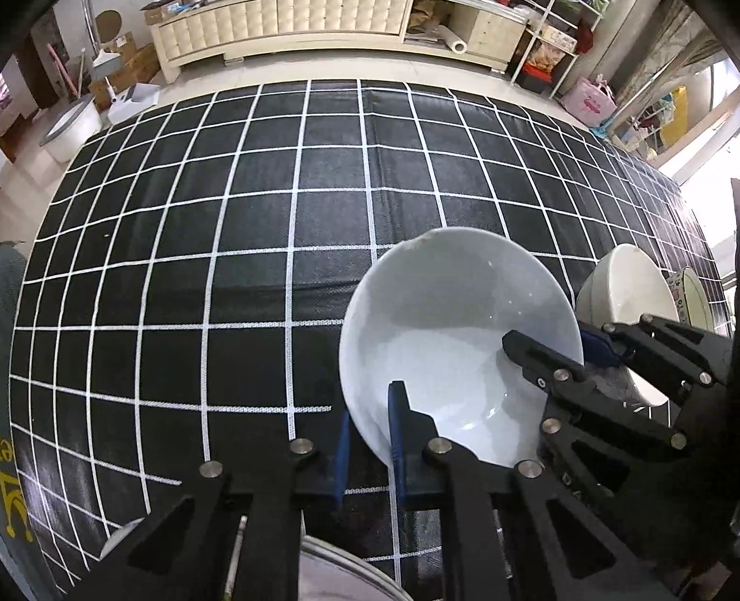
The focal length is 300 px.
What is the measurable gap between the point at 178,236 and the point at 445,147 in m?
0.220

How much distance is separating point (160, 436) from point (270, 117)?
10.23 inches

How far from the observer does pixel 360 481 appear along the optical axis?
134 millimetres

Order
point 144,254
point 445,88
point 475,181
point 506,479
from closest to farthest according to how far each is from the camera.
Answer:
point 506,479 < point 144,254 < point 475,181 < point 445,88

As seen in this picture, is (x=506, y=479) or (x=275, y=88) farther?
(x=275, y=88)

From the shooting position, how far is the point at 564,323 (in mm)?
124

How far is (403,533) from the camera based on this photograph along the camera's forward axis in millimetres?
125

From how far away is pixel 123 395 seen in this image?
0.421 feet

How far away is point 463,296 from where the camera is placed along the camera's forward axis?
0.460 ft

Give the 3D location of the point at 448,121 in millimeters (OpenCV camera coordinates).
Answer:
(75, -172, 238)

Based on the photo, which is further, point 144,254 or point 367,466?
point 144,254

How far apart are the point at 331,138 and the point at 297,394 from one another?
0.626ft

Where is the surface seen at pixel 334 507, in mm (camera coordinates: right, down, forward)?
(-9, 52, 60)

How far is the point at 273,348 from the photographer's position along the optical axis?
15.3 cm

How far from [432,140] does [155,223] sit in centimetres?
23.2

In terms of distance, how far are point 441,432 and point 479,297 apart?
6.9 centimetres

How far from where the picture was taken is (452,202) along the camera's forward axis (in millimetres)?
201

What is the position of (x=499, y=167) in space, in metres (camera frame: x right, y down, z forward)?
(0.114, -0.119, 0.224)

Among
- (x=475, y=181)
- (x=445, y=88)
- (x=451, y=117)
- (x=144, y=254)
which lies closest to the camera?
(x=144, y=254)

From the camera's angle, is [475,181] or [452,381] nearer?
[452,381]

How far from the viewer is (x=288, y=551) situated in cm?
4.1

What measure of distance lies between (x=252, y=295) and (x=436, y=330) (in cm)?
10.4

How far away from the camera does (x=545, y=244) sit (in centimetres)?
20.1
